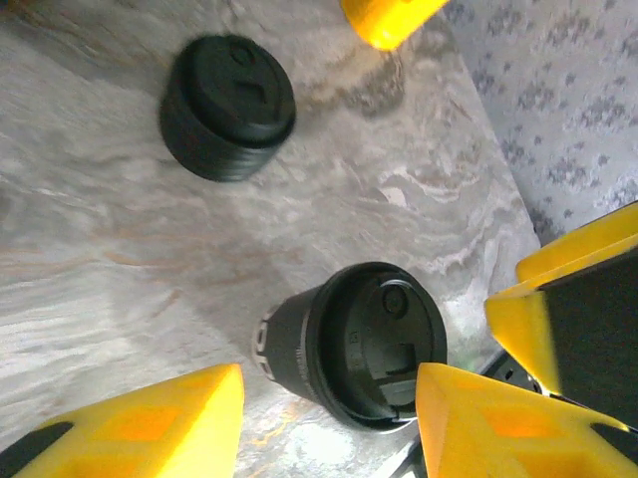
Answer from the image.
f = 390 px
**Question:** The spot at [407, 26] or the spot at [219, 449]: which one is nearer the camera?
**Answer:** The spot at [219, 449].

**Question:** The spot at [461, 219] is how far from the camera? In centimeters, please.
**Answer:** 44.7 cm.

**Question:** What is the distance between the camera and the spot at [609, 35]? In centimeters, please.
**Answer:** 46.5 cm.

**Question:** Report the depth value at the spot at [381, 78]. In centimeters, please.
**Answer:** 42.2 cm.

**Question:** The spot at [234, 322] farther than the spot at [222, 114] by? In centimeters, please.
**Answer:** 4.1 cm.

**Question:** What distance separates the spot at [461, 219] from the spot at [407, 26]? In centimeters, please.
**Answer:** 21.5 cm.

